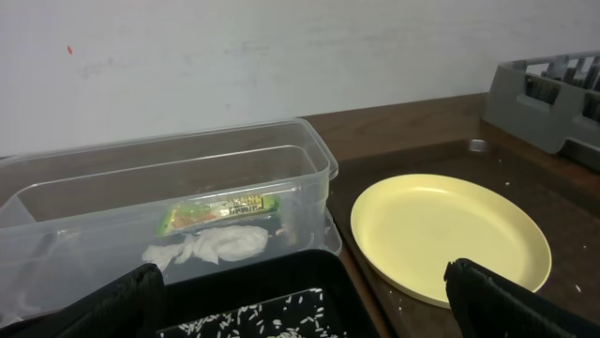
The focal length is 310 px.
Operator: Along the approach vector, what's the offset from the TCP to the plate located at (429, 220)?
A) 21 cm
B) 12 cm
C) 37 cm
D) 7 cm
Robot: A
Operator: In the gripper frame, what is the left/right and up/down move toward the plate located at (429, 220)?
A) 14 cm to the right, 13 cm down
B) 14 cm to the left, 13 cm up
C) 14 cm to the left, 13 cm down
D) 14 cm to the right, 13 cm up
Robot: A
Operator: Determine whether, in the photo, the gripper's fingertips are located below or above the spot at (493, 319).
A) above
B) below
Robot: A
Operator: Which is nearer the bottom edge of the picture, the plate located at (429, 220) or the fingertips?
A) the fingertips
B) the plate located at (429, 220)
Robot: A
